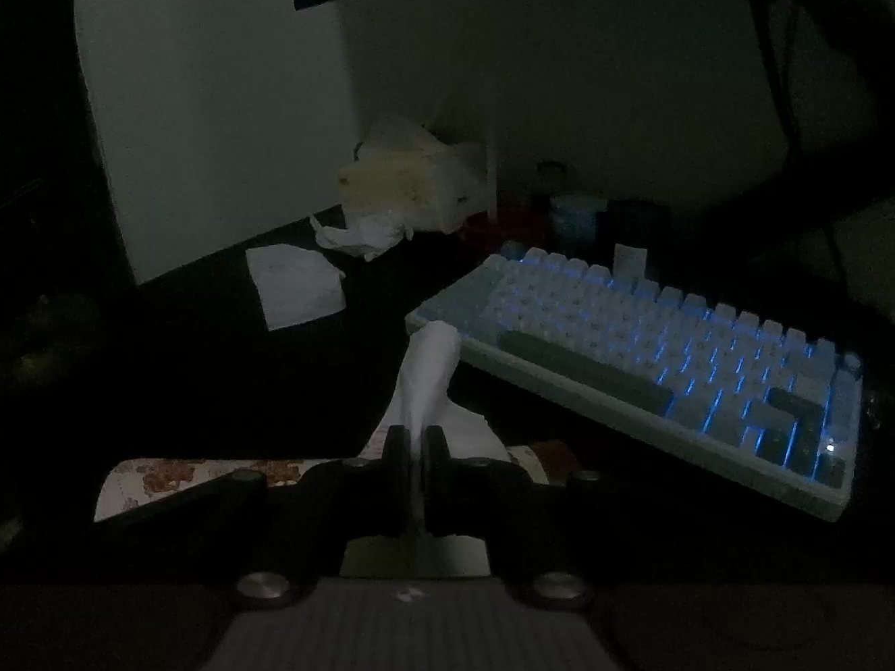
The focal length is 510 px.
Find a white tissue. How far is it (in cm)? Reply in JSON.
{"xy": [300, 288], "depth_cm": 42.5}
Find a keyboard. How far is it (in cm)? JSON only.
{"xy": [757, 404], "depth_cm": 24.2}
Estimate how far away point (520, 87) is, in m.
0.54
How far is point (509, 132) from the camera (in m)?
0.58
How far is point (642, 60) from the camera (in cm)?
42.3
